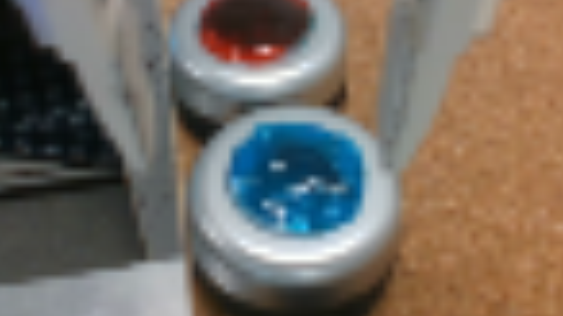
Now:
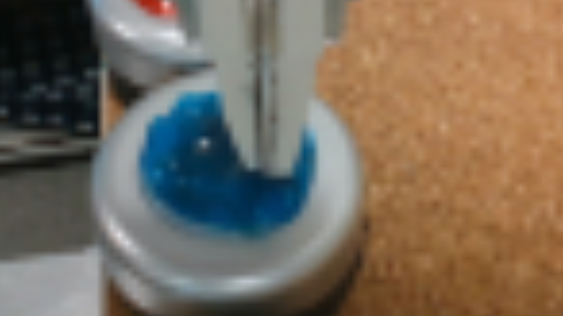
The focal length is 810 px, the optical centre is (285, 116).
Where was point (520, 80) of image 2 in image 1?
[516, 110]
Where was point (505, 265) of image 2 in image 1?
[511, 260]
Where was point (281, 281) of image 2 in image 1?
[342, 270]
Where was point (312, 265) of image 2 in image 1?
[365, 258]
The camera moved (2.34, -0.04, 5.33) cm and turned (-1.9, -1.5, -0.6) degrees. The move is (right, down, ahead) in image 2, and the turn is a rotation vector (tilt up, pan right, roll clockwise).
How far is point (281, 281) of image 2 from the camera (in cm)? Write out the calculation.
In image 1: (342, 270)
Lens distortion: small
Corrected for the turn = (342, 270) rotated by (1.9, 1.5, 0.6) degrees = (361, 243)
Disparity in x = 361 - 281 = 80 px
Pixels from centre = 361 - 285 = 76 px
Depth = (focal length × move right - pixels from centre × move ahead) / disparity = (810 × 2.34 - 76 × 5.33) / 80 = (1895.4 - 405.08) / 80 = 1490.32 / 80 = 18.6 cm
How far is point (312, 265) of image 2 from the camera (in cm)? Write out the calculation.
In image 1: (365, 258)
Lens distortion: small
Corrected for the turn = (365, 258) rotated by (1.9, 1.5, 0.6) degrees = (385, 232)
Disparity in x = 385 - 312 = 73 px
Pixels from centre = 385 - 285 = 100 px
Depth = (focal length × move right - pixels from centre × move ahead) / disparity = (810 × 2.34 - 100 × 5.33) / 73 = (1895.4 - 533) / 73 = 1362.4 / 73 = 18.7 cm
